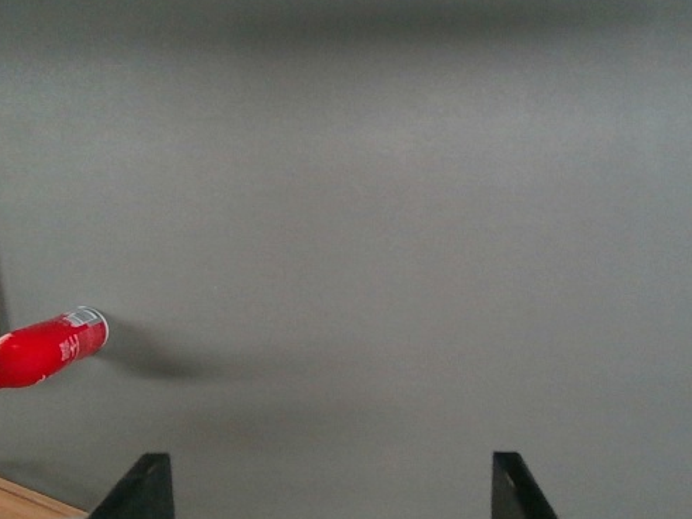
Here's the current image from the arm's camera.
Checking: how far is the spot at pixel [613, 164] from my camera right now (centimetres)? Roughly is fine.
56

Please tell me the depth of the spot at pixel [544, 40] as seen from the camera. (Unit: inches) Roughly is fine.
22

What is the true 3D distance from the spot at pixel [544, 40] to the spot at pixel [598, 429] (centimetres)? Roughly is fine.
42

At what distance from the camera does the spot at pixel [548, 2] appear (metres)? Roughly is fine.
0.55

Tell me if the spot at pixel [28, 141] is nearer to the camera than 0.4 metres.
No

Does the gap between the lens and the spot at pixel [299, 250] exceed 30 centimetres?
Yes

